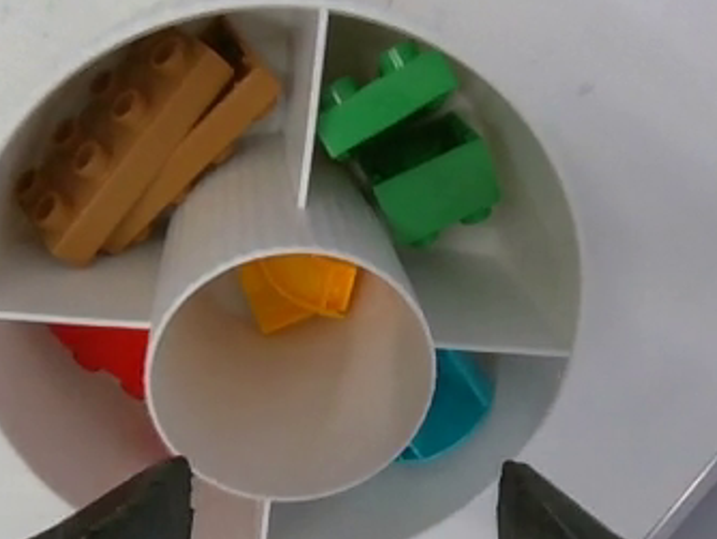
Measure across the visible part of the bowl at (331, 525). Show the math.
True size ≈ 10.8 cm
Edge pixels: (196, 466), (383, 18)
Size in pixels = sqrt((383 - 196)^2 + (466 - 18)^2) = 485 px
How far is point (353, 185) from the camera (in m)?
0.23
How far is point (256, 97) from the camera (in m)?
0.21
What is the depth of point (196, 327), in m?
0.23
